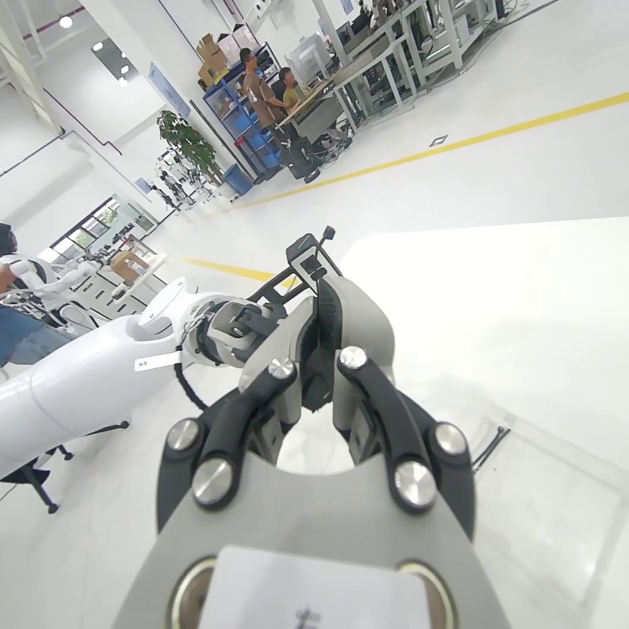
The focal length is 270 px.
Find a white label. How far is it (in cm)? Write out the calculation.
Pixel: (258, 588)
Edge pixels: (210, 587), (424, 587)
Size in pixels = 424 - 210 = 214 px
Real size ~ 3.6 cm
Distance from the camera = focal length * real size / size in pixels = 270 * 3.6 / 214 = 4.5 cm
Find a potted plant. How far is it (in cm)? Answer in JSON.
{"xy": [181, 136], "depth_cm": 471.0}
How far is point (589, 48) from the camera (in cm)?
186.8
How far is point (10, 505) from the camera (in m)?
2.419
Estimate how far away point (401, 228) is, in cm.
179.1
